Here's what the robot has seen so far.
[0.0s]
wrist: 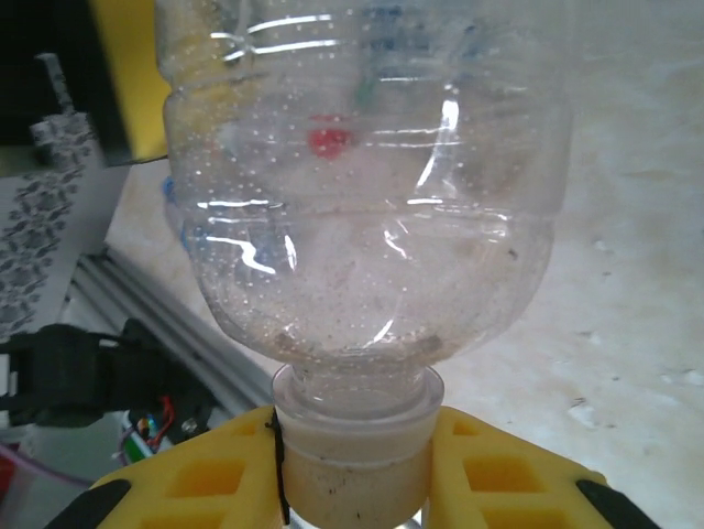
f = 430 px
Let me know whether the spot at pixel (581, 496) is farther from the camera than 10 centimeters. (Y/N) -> N.
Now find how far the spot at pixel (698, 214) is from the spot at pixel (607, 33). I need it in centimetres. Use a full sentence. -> Taking depth into account, the spot at pixel (607, 33) and the spot at pixel (698, 214) are 12.9 centimeters apart.
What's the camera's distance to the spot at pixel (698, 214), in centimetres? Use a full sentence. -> Judging by eye, the spot at pixel (698, 214) is 22.8 centimeters from the camera.
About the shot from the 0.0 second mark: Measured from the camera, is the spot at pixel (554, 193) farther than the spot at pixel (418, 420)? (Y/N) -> Y.
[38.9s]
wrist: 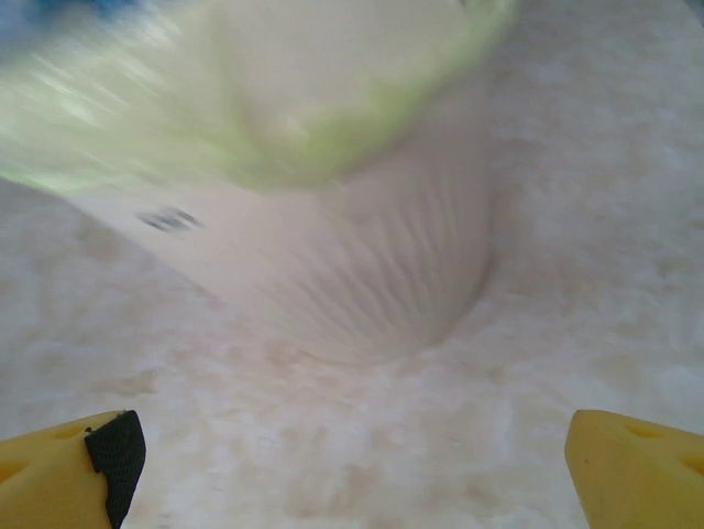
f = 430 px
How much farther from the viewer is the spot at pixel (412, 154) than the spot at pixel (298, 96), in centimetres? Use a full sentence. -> The additional distance from the camera to the spot at pixel (412, 154), beyond the spot at pixel (298, 96), is 4.2 centimeters.
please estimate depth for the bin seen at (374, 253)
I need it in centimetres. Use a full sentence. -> In camera coordinates, the bin seen at (374, 253) has a depth of 21.4 centimeters.
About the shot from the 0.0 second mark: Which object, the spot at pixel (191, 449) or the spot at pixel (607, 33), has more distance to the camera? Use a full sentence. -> From the camera's viewpoint, the farther of the spot at pixel (191, 449) and the spot at pixel (607, 33) is the spot at pixel (607, 33).
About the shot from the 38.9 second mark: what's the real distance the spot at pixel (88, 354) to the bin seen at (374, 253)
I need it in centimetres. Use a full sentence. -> Taking depth into account, the spot at pixel (88, 354) and the bin seen at (374, 253) are 41.0 centimeters apart.
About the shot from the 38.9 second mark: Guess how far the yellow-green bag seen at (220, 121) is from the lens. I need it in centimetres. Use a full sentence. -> The distance from the camera to the yellow-green bag seen at (220, 121) is 12.1 centimeters.
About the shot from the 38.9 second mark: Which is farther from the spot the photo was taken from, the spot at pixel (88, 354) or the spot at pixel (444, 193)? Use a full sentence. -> Between the spot at pixel (88, 354) and the spot at pixel (444, 193), the more distant from the lens is the spot at pixel (88, 354).
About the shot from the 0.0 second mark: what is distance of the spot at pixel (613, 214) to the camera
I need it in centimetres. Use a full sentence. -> Judging by eye, the spot at pixel (613, 214) is 25.2 centimeters from the camera.
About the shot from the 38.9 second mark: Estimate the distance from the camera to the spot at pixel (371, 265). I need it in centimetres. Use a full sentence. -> The spot at pixel (371, 265) is at a depth of 22.1 centimeters.
